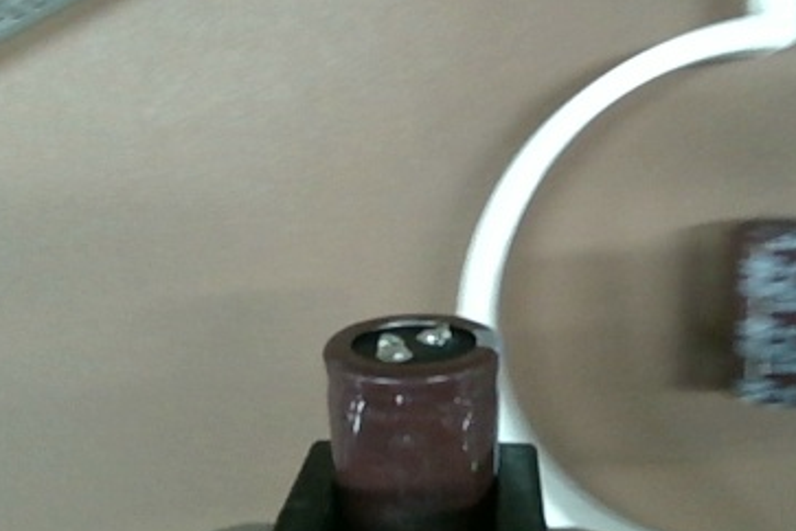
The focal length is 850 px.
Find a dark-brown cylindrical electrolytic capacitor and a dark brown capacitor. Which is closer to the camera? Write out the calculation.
Dark-brown cylindrical electrolytic capacitor: pixel (411, 376), depth: about 13.0 cm
Dark brown capacitor: pixel (786, 262), depth: about 21.6 cm
Comparison: 13.0 < 21.6
Answer: dark-brown cylindrical electrolytic capacitor
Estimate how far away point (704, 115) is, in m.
0.24
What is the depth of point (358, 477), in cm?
13.4
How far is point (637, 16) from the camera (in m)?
0.24
